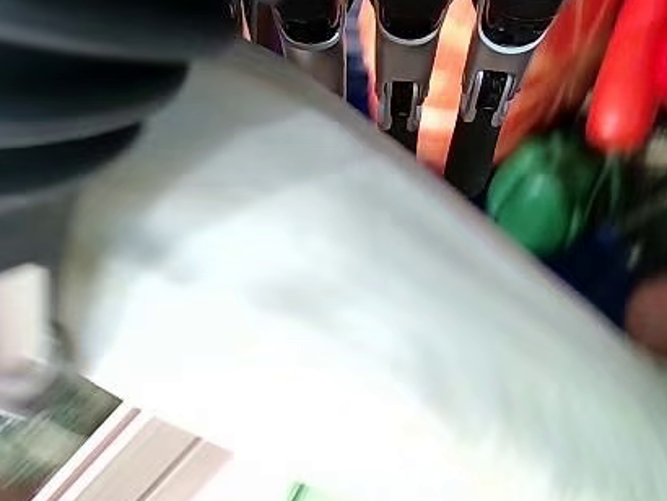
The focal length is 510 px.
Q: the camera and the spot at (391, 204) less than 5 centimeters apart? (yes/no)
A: No.
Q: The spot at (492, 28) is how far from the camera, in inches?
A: The spot at (492, 28) sits about 4.7 inches away.
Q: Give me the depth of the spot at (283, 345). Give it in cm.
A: Maybe 9.0 centimeters.
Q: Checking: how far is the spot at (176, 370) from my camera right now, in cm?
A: Somewhere near 8.8 centimeters.
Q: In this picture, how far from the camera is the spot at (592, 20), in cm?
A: I'd say 34.8 centimeters.
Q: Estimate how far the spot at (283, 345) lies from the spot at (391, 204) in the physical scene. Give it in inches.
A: It's about 1.3 inches.
